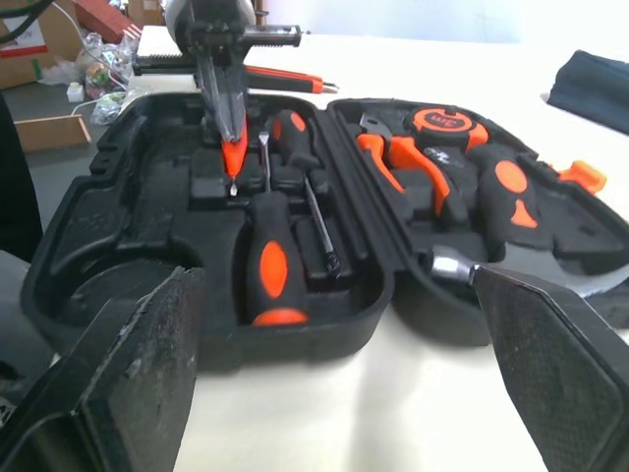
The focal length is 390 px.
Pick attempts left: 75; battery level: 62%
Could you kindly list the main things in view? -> In view are an open case, screwdrivers, a tape measure, other hand tools, gripper parts, cardboard and plastic wrapping.
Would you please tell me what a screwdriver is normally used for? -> A screwdriver is normally used for tightening or loosening screws.
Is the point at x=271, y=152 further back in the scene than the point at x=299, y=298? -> yes
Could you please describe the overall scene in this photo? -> An open, dark case sits on a white surface, with black and orange hand tools in both halves. A robotic gripper reaches down over the left half, and dark gripper fingers frame the bottom of the view. Some cardboard and clear plastic wrapping can be seen in the background.
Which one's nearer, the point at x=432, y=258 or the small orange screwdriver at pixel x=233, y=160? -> point at x=432, y=258
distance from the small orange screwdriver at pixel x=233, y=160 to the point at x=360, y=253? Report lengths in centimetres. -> 10.9
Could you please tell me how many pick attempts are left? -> There are 75 pick attempts left.
